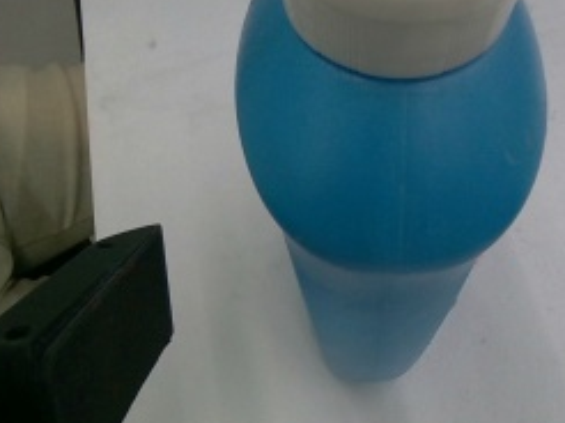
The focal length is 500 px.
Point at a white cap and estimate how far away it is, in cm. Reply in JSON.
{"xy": [398, 5], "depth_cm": 5.0}
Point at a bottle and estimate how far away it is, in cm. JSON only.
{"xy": [391, 83], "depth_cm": 6.1}
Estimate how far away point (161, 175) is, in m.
0.260
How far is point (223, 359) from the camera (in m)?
0.221
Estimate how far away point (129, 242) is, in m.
0.089
